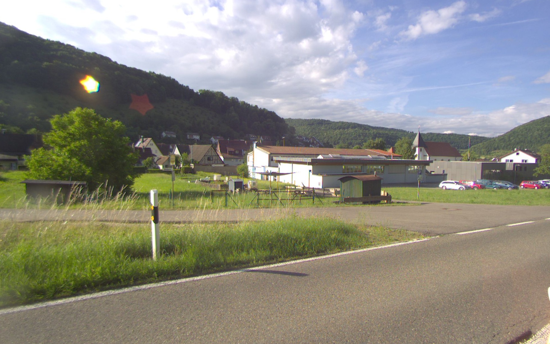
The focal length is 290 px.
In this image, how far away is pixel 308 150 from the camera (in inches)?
2861

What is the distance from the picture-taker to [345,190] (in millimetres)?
20889

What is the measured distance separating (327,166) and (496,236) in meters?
47.1

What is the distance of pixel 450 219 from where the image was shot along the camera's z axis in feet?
31.3

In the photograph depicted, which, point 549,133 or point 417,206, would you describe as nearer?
point 417,206

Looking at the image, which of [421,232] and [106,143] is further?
[106,143]

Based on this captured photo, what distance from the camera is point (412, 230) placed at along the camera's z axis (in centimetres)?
790

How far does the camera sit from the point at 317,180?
50321mm

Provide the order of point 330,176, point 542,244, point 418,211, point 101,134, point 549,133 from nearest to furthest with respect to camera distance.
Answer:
point 542,244 < point 418,211 < point 101,134 < point 549,133 < point 330,176

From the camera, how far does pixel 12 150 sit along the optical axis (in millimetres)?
68365

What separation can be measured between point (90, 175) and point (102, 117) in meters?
6.33

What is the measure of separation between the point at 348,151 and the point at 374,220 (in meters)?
71.3

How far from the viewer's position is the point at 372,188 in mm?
21652

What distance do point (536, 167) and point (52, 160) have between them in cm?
5483

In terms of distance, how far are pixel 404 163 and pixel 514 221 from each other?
5785 cm

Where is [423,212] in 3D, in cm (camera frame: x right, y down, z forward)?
(589, 156, 1166)

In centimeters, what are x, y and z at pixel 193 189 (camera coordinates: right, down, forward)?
(-858, 176, 3122)

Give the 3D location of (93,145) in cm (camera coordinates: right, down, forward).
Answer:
(-1793, -250, 2933)

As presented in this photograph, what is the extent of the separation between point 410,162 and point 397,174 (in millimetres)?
4558

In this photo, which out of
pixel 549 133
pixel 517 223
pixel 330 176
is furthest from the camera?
pixel 330 176

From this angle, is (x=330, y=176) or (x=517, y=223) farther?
(x=330, y=176)

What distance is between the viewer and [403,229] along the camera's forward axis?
26.6ft

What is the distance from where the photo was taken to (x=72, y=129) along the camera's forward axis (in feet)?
99.9
